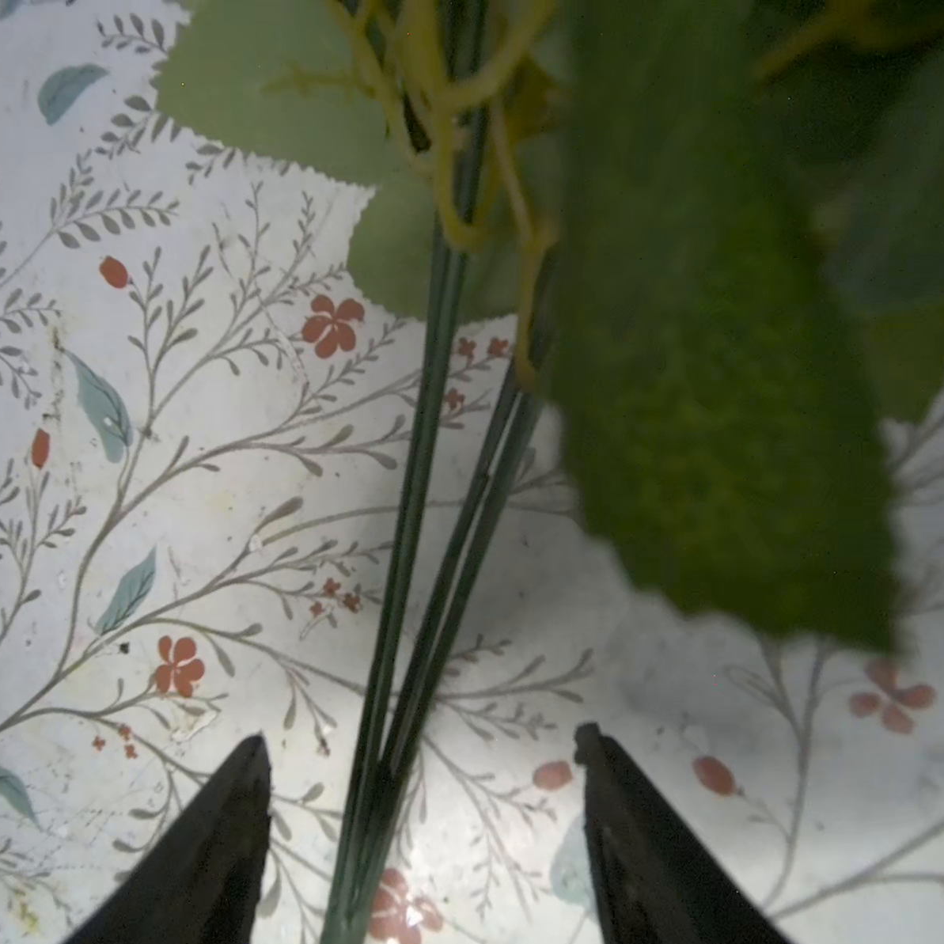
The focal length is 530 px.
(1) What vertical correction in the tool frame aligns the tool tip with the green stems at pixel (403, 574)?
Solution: up: 1.3 cm
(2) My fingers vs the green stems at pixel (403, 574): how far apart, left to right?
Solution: left: 0.5 cm
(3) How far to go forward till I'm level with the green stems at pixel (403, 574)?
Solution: about 3.4 cm
